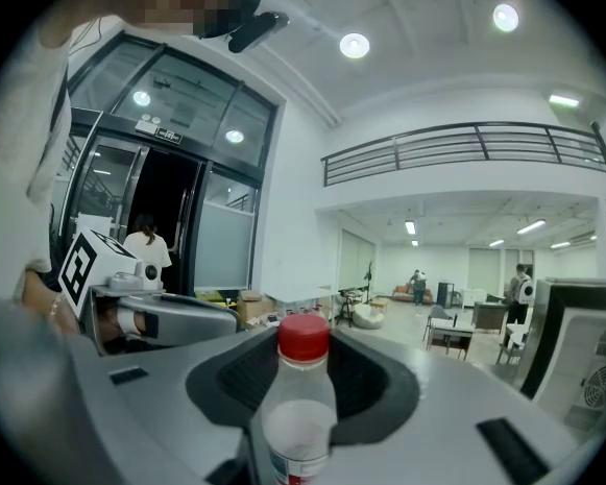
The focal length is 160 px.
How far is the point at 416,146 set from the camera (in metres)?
2.175

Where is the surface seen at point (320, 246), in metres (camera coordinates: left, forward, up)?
(-0.392, 3.445, -0.092)

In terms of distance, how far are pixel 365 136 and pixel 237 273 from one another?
368.0cm

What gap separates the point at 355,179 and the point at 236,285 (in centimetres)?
274.3

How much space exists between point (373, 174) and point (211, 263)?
9.735ft

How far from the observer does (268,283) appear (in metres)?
2.394

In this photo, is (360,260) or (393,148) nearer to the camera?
(393,148)

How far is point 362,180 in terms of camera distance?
8.607 feet

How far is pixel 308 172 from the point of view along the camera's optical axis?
3.130 m

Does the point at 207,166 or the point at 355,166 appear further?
the point at 355,166

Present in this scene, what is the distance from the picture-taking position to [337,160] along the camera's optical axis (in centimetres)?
325.0

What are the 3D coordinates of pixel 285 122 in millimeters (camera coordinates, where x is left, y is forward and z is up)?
(349, 2668, 2345)

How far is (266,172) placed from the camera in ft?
8.477

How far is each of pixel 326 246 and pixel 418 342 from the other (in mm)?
2906

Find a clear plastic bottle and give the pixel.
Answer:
(295,433)

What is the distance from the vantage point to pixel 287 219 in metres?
2.711

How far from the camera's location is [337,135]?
3.415 meters

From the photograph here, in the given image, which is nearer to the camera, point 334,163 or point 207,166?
point 207,166
